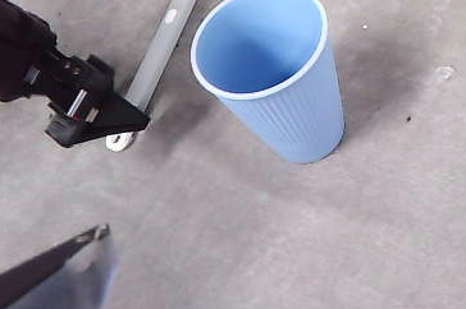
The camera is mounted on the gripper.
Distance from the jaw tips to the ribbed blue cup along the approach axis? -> About 256 mm.
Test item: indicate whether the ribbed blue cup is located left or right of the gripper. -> Left.
